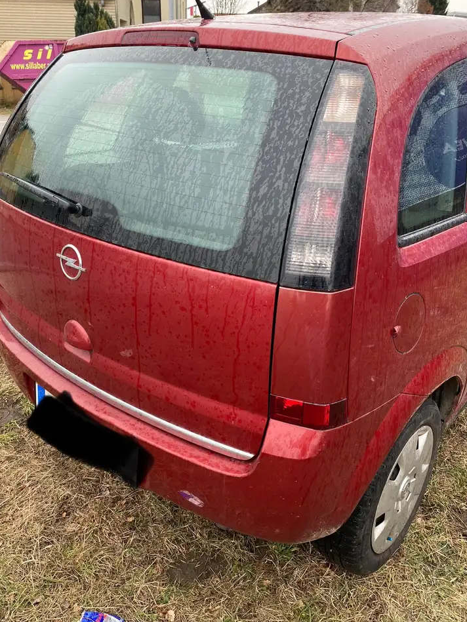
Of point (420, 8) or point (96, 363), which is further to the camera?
point (420, 8)

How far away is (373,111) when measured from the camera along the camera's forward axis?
1.44 m

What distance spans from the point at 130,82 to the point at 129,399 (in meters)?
1.04

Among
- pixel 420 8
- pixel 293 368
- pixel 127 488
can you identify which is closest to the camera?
pixel 293 368

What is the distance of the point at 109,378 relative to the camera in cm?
178

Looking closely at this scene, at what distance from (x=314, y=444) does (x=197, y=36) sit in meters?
1.27

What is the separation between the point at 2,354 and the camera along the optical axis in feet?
7.47

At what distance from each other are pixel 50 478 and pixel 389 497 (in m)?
1.52

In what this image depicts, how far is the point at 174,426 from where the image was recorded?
5.45ft

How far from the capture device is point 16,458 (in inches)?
102

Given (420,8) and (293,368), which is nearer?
(293,368)

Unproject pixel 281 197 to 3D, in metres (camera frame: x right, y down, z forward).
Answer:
(0.12, -0.29, 1.41)

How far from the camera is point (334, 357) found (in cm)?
140

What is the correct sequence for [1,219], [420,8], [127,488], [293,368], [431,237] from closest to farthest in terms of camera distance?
[293,368], [431,237], [1,219], [127,488], [420,8]

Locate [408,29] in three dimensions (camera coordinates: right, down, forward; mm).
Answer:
(560, -900, 1763)

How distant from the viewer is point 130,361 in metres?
1.69

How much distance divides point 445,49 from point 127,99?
1033mm

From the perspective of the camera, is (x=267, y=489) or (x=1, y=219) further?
(x=1, y=219)

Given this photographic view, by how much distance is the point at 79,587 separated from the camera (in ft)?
6.46

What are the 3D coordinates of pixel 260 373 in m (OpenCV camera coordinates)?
(0.07, 0.17, 1.43)

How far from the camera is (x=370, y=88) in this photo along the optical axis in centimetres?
145

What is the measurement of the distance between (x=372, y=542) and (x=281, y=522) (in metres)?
0.55

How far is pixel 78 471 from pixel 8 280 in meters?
0.99
